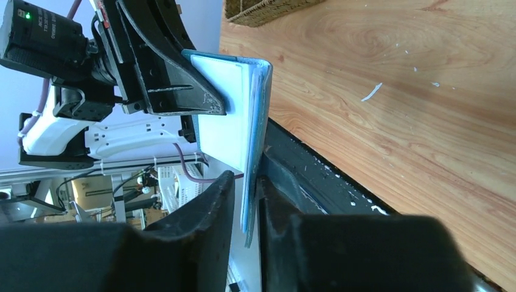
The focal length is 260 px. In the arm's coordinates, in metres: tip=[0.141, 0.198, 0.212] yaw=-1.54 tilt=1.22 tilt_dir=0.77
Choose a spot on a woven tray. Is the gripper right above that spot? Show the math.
Woven tray: at (247, 12)
Where the gripper would land: (440, 151)
Gap right in the picture ≈ -0.284 m
Gap up in the picture ≈ 0.210 m
Picture right, in the arm's axes = (cos(yaw), sin(yaw)) = (cos(-1.54), sin(-1.54)) = (0.031, -1.000)
Picture up, in the arm's axes = (-sin(yaw), cos(yaw)) = (1.000, 0.031)
Move = gap right × picture right + gap up × picture up = -0.284 × (0.031, -1.000) + 0.210 × (1.000, 0.031) = (0.201, 0.291) m
New position = tip + move = (0.141, 0.198) + (0.201, 0.291) = (0.342, 0.489) m
Length of the move = √(0.201² + 0.291²) = 0.354 m
Lined up (within 0.02 m)? 0.354 ≥ 0.02, so no
